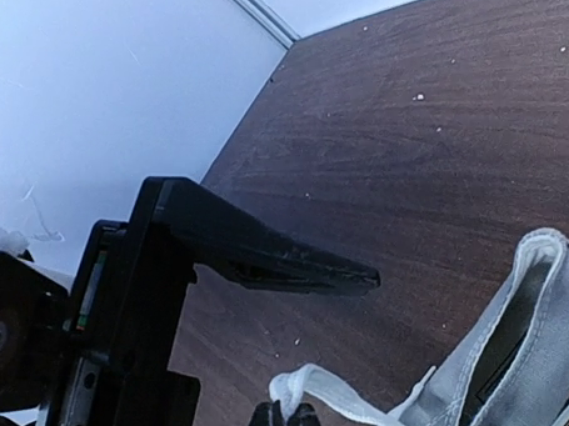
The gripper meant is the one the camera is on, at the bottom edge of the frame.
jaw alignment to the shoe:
77 millimeters to the right and 41 millimeters down.
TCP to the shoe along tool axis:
26 millimeters.
